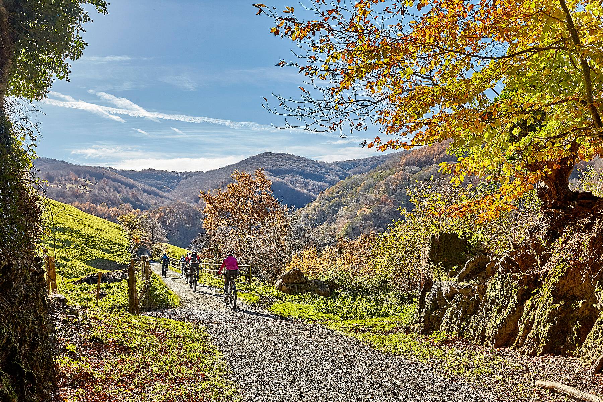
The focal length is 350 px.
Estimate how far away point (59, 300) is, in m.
7.207
